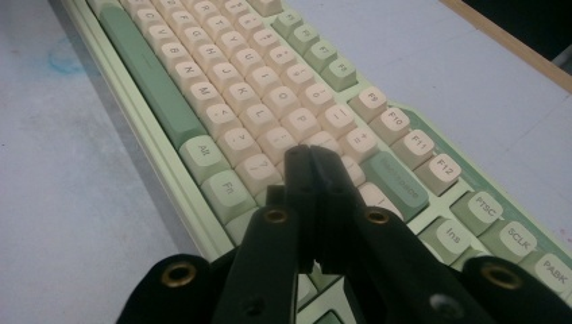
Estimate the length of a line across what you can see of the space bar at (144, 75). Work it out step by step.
True span ≈ 1.7 cm
Edges: (136, 81), (161, 66)
Apparent span = √((161 − 136)² + (81 − 66)²) = 29 px
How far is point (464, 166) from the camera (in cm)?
16.9
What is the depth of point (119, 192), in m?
0.152
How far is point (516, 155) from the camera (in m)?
0.233
